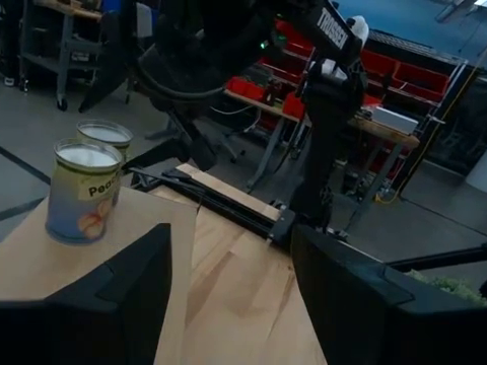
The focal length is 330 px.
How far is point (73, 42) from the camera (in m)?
3.588
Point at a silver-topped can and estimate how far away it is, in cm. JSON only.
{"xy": [85, 183], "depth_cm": 31.8}
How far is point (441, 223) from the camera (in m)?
4.014
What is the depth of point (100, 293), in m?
0.061
